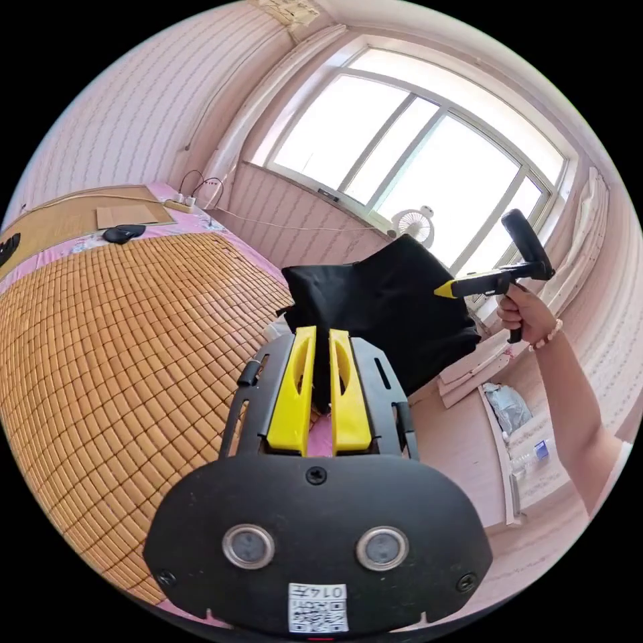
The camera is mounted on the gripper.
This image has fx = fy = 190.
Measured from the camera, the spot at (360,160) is 41.2 inches away.
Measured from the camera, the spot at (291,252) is 53.3 inches away.
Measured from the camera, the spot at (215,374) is 13.8 inches away.
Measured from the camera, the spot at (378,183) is 43.0 inches away.
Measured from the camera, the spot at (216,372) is 14.0 inches away.
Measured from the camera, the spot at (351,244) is 46.3 inches away.
